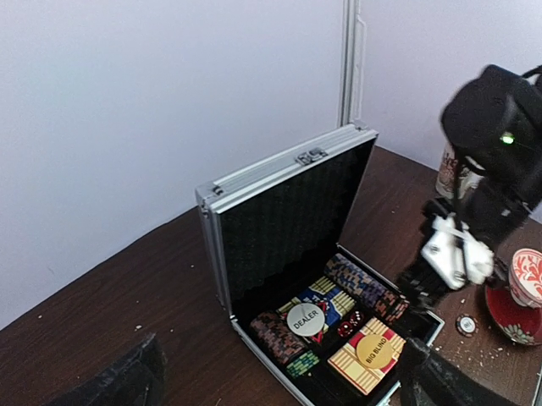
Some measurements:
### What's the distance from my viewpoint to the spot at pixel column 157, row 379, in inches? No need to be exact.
The camera is 3 inches from the spot at pixel column 157, row 379.

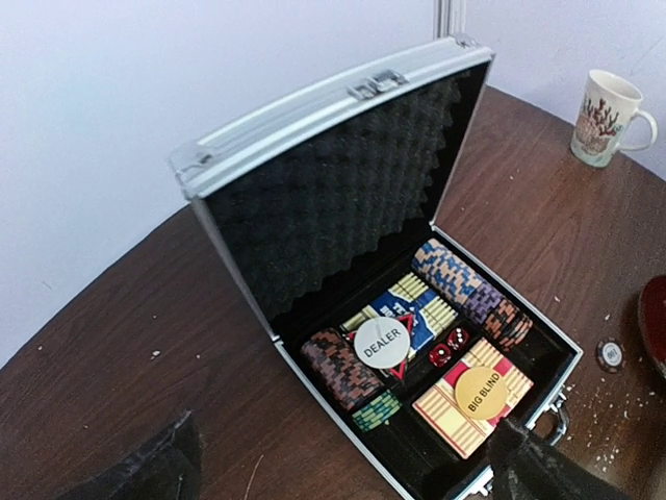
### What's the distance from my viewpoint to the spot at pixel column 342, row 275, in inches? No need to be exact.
The camera is 13 inches from the spot at pixel column 342, row 275.

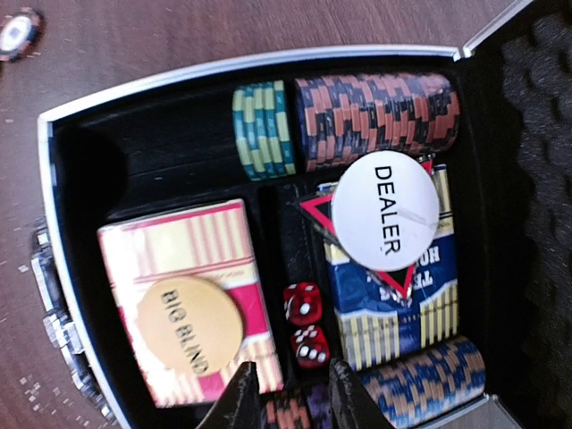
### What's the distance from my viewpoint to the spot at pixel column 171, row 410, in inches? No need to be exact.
The camera is 5 inches from the spot at pixel column 171, row 410.

